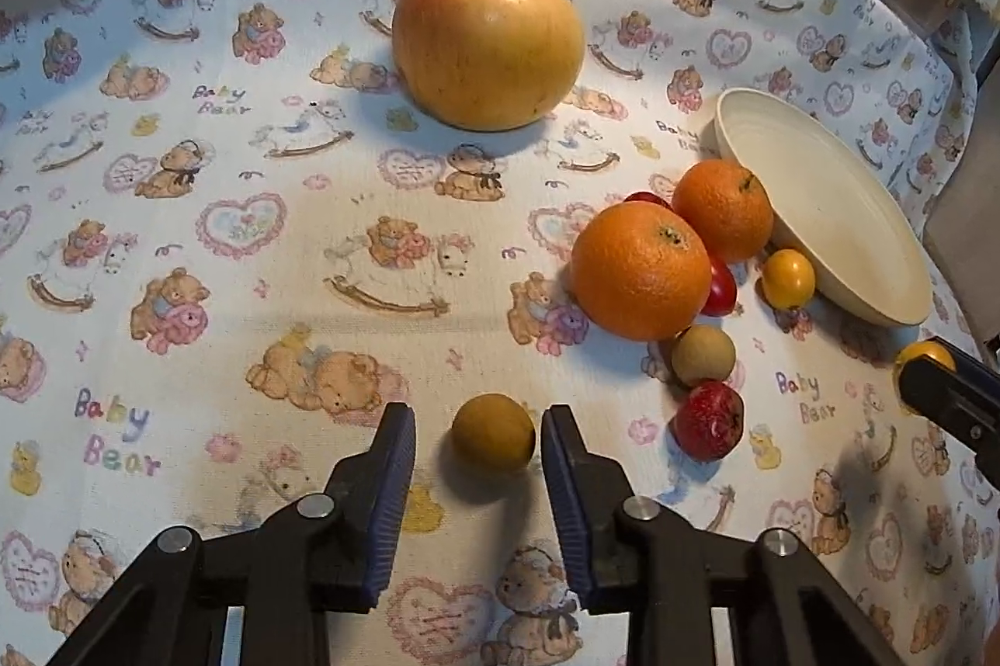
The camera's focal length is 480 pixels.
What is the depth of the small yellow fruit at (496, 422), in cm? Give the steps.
Real span ≈ 2.0 cm
Endpoints: (485, 466), (504, 395)
Span in the image = √((504 − 485)² + (466 − 395)²) = 73 px
Depth = focal length × real span / span in the image = 480 × 2.0 / 73 = 13.2 cm
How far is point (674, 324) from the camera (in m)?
0.150
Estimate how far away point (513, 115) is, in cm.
19.9
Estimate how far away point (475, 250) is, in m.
0.178
